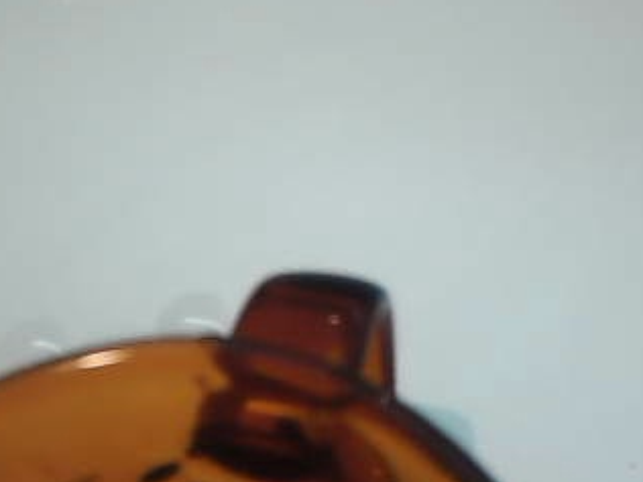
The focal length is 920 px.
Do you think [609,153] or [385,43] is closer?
[609,153]

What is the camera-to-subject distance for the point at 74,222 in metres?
0.161

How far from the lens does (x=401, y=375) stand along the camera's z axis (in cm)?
13.5

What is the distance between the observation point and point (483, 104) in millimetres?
167

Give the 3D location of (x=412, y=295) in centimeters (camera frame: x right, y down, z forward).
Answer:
(1.4, 0.8, 14.3)

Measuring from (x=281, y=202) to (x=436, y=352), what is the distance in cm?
3.9

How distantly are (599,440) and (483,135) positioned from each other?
0.192 feet

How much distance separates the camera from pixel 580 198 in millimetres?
151

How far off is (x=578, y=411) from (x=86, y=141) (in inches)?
3.93

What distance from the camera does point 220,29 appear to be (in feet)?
0.620

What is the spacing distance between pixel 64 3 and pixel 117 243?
0.235 ft

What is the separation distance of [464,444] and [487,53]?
80mm

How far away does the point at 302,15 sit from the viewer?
189 millimetres

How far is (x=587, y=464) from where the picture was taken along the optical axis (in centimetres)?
12.4

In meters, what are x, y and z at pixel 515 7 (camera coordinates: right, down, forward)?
(0.039, -0.047, 0.183)

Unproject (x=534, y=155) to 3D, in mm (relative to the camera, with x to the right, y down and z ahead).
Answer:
(37, -15, 158)

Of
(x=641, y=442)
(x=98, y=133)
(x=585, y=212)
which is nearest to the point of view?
(x=641, y=442)

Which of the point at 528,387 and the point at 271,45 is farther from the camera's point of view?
the point at 271,45

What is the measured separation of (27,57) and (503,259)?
108mm

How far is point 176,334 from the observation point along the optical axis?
0.144 m

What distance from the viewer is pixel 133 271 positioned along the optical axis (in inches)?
6.01

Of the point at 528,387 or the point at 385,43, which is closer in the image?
the point at 528,387

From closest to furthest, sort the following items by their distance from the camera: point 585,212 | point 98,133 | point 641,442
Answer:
point 641,442, point 585,212, point 98,133
